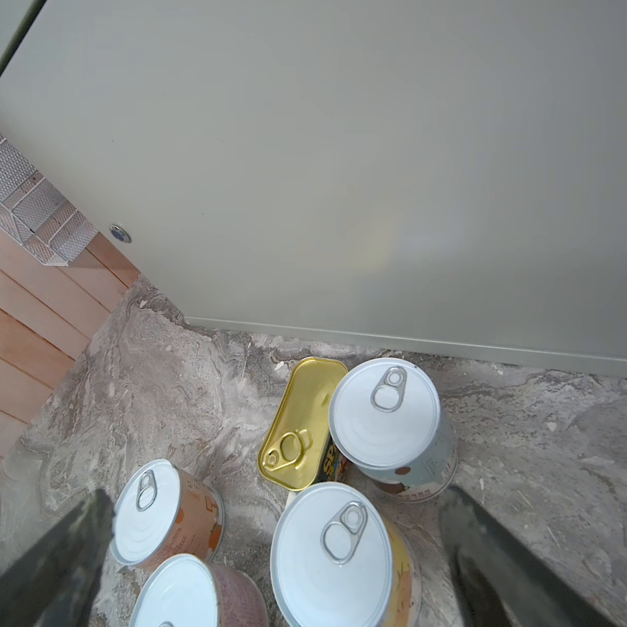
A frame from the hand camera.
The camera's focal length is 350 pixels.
Would a move to the left bring the gripper in line with the gold tin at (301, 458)? -> Nope.
Would a move to the left bring the gripper in line with the white lid at (325, 593)? -> Nope.
How far does the camera sit from the white lid at (325, 593)? -> 7.6 inches.
